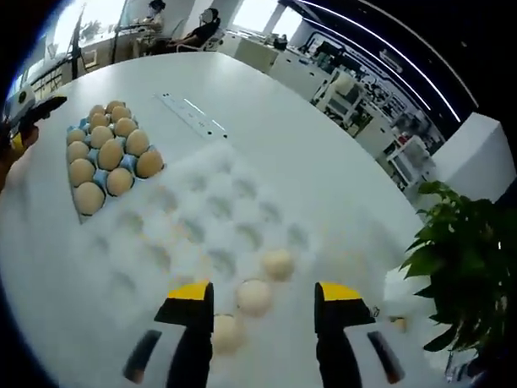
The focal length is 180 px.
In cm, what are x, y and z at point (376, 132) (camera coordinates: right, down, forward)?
(150.8, -81.4, 181.9)

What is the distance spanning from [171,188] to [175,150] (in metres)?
0.111

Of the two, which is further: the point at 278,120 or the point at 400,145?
the point at 400,145

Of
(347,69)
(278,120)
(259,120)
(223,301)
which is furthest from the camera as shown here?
(347,69)

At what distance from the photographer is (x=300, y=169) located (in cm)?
38.9

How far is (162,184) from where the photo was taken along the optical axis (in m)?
0.206

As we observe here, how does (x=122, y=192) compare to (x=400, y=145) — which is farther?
(x=400, y=145)

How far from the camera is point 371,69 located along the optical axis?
3.877 meters

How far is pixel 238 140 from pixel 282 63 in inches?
96.06

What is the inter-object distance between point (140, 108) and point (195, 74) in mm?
308

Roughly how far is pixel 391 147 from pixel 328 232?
7.426 ft

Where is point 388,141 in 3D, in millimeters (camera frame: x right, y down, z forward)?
(1657, -696, 1762)

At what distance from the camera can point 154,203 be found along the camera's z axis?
0.625 ft

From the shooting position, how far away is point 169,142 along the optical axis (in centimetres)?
29.1

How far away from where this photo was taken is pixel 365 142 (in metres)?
1.993

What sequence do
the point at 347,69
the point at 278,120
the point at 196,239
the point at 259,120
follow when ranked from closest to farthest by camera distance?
the point at 196,239 → the point at 259,120 → the point at 278,120 → the point at 347,69

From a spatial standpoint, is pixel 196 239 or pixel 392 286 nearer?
pixel 196 239

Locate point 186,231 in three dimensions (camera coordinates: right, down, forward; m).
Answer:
(-0.083, 0.042, 0.190)

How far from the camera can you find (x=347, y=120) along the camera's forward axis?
1.863 meters

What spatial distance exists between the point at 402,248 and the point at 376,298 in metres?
0.245

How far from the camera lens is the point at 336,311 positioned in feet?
0.234

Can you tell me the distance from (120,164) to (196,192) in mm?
123

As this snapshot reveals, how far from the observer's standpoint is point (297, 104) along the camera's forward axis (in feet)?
2.126
